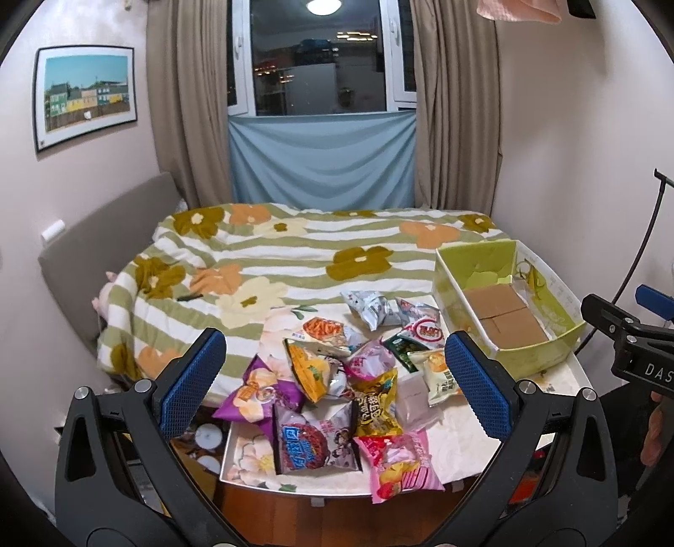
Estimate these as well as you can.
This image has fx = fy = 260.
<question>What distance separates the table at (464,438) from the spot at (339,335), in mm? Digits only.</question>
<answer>275</answer>
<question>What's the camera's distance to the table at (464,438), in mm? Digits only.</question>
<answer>295</answer>
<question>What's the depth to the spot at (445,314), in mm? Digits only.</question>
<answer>511</answer>
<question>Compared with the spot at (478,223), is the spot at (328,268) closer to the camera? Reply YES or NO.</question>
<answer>YES</answer>
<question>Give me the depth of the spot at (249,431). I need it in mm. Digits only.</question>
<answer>334</answer>
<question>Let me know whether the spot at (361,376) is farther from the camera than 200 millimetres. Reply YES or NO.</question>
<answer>YES</answer>
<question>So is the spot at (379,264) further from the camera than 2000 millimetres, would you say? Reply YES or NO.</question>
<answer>NO</answer>
